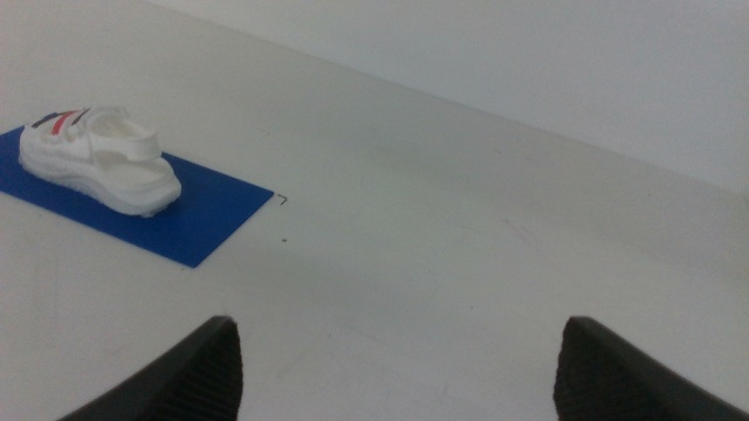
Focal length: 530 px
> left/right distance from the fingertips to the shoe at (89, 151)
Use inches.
left: 7.5 inches
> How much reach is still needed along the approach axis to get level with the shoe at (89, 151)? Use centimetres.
~23.2 centimetres
